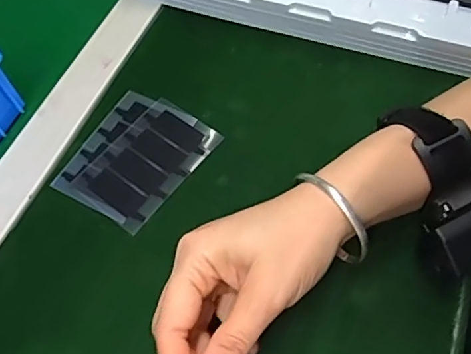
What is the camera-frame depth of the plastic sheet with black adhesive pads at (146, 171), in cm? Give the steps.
Edge pixels: (179, 109), (94, 211)
Real span across the view ≈ 9.7 cm
Span in pixels = √((179 - 94)² + (211 - 109)²) = 133 px
Focal length ≈ 520 px
Depth = focal length × real span / span in pixels = 520 × 9.7 / 133 = 37.9 cm
